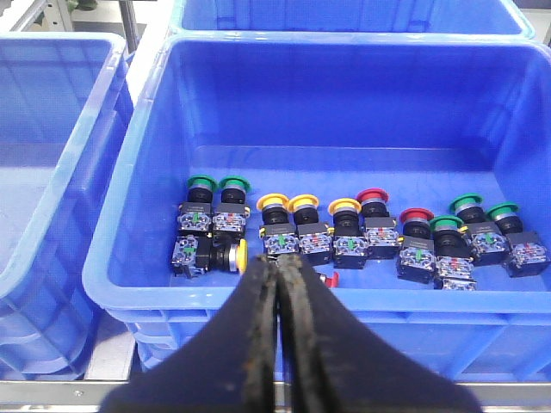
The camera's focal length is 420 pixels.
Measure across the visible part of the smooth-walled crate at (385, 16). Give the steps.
Physical size: about 42.9 cm
Opposite edges: (173, 12), (526, 19)
Apparent size = sqrt((526 - 173)^2 + (19 - 12)^2) = 353 px
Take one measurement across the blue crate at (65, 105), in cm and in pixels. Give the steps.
Physical size: about 34.6 cm
Opposite edges: (65, 34), (65, 378)
Apparent size = 378 - 34 = 344 px
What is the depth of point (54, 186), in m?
0.321
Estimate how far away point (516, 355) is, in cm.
34.5
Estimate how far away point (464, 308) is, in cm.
26.1
